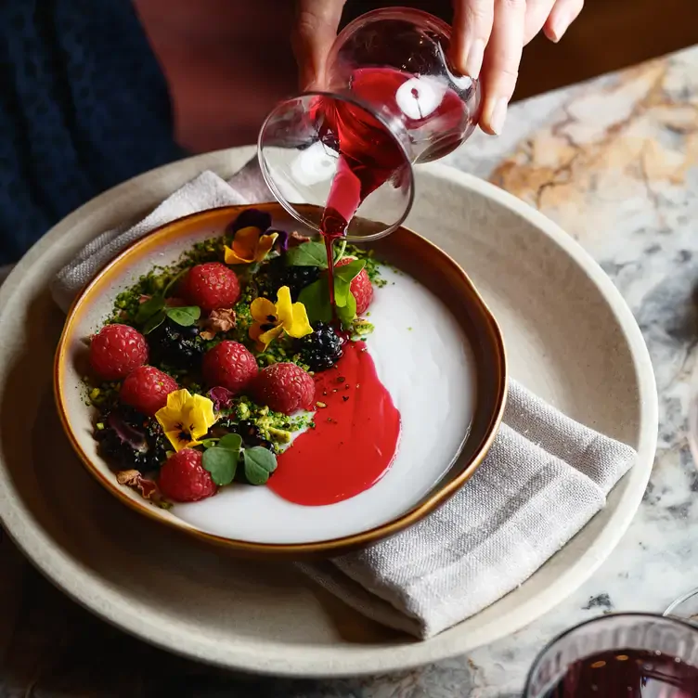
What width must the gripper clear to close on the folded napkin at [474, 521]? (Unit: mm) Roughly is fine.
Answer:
Roughly 97 mm
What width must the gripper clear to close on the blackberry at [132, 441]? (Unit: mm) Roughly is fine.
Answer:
Roughly 21 mm
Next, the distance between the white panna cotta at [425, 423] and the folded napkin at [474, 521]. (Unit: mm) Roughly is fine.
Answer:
Roughly 47 mm
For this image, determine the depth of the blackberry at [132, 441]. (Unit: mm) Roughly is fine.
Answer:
Roughly 481 mm
